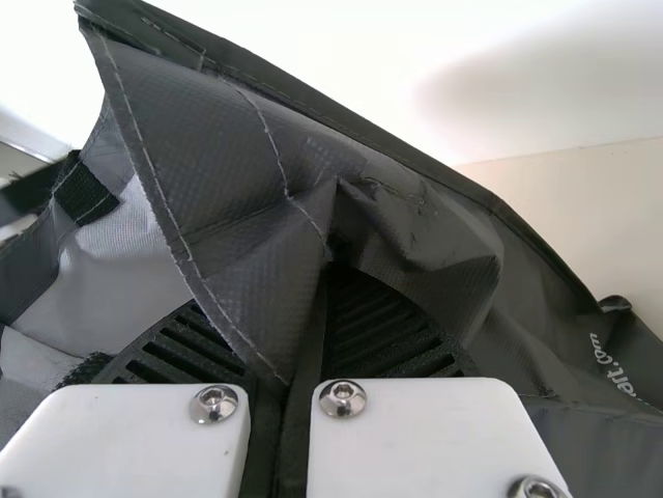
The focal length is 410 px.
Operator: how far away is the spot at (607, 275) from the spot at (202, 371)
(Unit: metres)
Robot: Somewhere around 0.371 metres.
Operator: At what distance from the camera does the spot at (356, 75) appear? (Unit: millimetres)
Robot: Depth: 456 millimetres.
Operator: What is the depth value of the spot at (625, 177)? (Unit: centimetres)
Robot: Its depth is about 36.6 centimetres.
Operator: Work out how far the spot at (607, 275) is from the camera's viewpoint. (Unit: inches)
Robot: Depth: 13.5 inches.
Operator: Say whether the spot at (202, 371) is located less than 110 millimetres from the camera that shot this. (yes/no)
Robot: yes
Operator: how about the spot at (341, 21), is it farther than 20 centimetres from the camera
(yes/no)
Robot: yes
